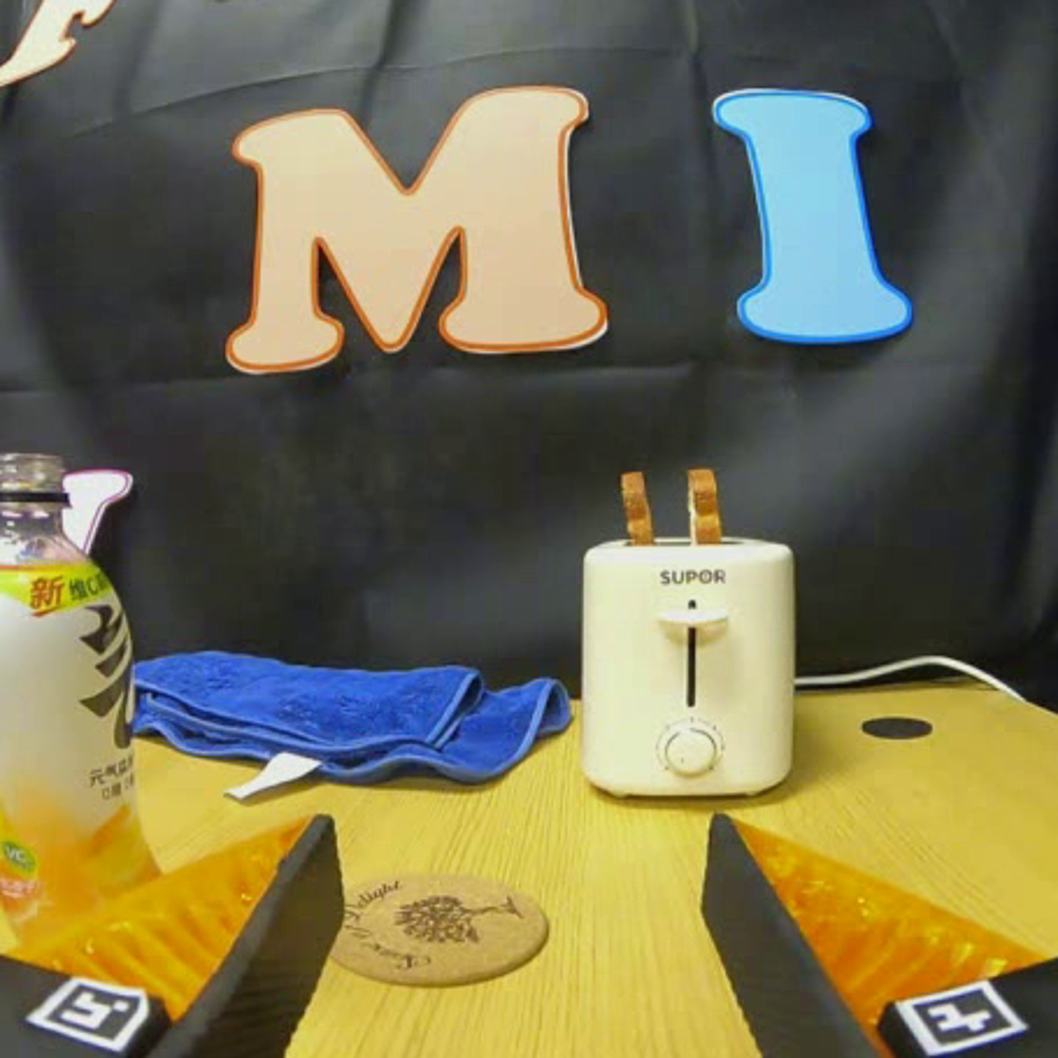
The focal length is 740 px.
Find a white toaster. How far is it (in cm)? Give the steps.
Location: (689, 603)
Edges: (582, 668), (794, 668)
Size in the image = 794 - 582 = 212 px
Physical size ≈ 12.7 cm
Depth = focal length · physical size / size in the image = 740 · 12.7 / 212 = 44.3 cm
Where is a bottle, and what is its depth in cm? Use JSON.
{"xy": [29, 622], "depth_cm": 17.9}
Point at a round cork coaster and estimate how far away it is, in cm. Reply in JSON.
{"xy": [440, 928], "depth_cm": 27.2}
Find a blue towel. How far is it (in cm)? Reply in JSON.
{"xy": [224, 703], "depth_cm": 51.5}
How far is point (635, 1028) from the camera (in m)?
0.20
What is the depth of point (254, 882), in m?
0.11
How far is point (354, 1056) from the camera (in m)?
0.18
